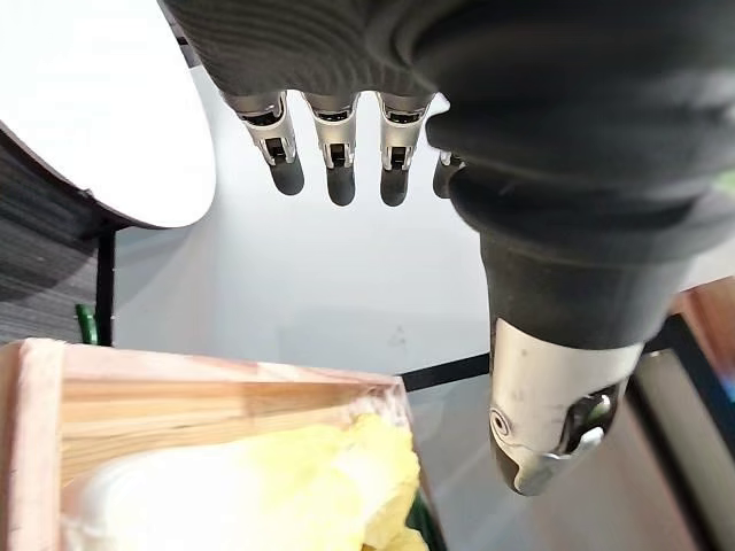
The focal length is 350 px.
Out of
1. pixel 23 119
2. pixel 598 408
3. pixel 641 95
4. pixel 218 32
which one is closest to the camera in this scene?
pixel 641 95

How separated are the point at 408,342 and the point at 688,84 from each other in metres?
0.66

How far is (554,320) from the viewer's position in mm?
86

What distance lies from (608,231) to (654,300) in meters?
0.03

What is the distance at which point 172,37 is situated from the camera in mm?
800

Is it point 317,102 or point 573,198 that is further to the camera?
point 317,102

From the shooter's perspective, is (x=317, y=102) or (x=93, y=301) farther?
(x=93, y=301)

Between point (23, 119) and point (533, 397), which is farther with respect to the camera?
point (23, 119)

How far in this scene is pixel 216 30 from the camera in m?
0.07

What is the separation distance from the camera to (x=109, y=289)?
0.82m

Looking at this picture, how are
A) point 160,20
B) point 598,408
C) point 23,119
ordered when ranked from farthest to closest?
point 160,20
point 23,119
point 598,408

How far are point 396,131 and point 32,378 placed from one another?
0.16m

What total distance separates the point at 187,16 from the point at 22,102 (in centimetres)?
57.7

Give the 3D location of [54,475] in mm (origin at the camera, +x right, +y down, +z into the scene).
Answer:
(-112, 66, 118)

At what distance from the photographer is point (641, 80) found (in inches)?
1.85

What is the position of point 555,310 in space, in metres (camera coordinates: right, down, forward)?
(0.043, 0.006, 0.084)

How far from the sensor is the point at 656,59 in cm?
4.5

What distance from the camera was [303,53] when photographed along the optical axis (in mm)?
76

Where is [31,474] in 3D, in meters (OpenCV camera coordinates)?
(-0.114, 0.062, 0.112)

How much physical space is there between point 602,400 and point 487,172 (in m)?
0.08

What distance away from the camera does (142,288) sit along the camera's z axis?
2.678 feet

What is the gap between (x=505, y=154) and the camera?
6.0cm

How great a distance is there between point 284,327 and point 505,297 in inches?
27.47
